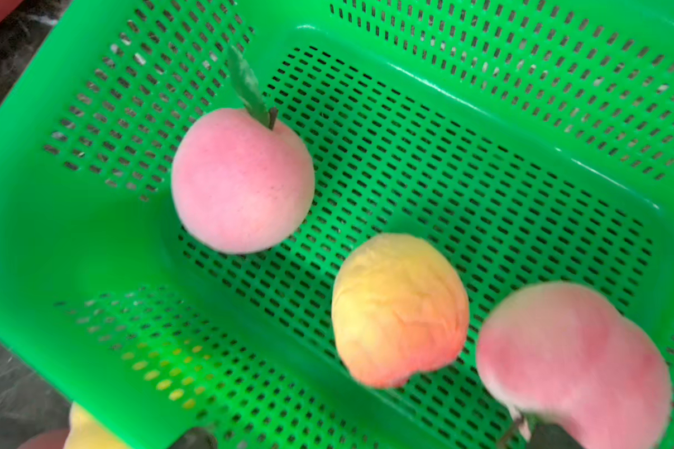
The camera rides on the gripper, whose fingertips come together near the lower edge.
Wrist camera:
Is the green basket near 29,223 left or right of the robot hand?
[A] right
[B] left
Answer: B
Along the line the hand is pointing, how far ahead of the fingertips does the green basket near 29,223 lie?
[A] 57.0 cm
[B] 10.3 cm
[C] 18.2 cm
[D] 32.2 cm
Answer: B
